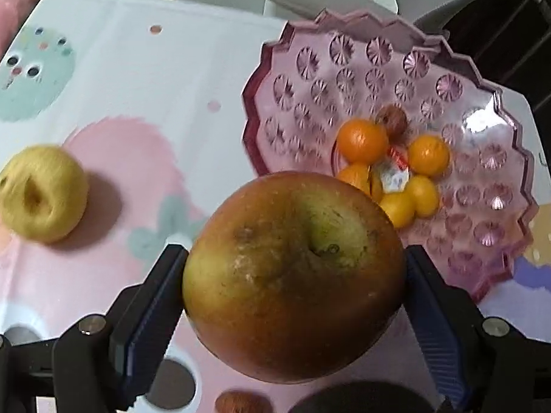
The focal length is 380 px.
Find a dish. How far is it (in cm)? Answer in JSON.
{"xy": [310, 85], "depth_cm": 32.5}
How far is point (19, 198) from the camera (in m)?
0.197
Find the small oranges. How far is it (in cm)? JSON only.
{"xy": [429, 155], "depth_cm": 32.1}
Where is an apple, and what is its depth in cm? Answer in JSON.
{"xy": [296, 276], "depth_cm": 8.7}
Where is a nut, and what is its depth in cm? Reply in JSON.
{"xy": [242, 410], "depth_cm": 19.8}
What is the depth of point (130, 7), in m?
0.358
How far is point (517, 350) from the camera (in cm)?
6.2
